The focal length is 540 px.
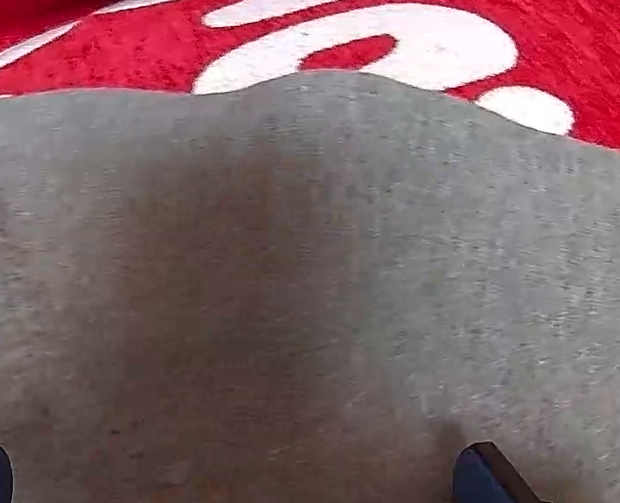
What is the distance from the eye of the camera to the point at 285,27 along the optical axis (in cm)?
21.6

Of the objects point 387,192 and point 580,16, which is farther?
point 580,16

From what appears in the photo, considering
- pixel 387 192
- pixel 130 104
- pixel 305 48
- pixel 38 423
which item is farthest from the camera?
pixel 305 48

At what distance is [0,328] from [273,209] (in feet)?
0.282

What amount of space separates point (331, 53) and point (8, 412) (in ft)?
0.565

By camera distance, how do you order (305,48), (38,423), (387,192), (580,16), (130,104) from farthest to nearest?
(580,16), (305,48), (130,104), (387,192), (38,423)

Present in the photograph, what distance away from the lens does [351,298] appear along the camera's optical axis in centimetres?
13.4

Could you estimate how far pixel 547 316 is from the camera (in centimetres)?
13.5

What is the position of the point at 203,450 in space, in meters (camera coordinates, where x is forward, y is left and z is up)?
(0.117, 0.024, -0.046)

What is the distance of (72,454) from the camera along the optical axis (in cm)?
11.6

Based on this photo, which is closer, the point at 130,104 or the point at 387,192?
the point at 387,192

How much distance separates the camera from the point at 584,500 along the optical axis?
112mm

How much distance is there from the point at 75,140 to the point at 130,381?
9.1 centimetres

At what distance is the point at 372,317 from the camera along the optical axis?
13.2 centimetres

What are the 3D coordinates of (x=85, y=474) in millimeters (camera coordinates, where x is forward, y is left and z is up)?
(114, 54, -54)

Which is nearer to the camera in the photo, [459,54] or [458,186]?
[458,186]

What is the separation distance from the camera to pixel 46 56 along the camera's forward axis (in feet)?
0.708

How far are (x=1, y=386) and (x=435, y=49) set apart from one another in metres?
0.200

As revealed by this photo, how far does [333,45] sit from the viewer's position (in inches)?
8.16

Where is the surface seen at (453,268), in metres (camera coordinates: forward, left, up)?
(0.139, -0.038, -0.004)

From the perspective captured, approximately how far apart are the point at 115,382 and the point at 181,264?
3.6cm

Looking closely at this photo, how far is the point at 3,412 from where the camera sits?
12.2 cm

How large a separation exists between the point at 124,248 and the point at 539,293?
117 mm
